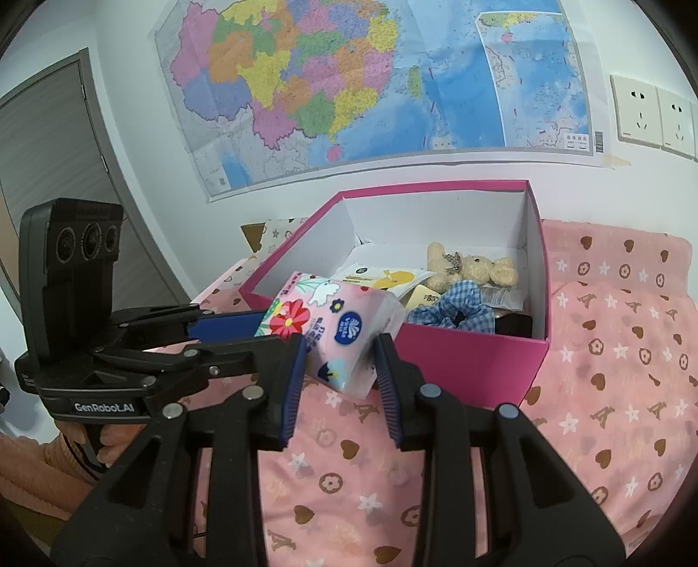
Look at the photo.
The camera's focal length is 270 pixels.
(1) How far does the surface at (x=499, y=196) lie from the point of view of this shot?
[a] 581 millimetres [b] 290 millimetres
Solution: b
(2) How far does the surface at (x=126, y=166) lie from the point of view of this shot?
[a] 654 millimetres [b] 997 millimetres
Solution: b
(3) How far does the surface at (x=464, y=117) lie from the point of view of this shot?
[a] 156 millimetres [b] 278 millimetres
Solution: b
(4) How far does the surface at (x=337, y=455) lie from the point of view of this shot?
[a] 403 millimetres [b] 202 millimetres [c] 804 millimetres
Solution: b
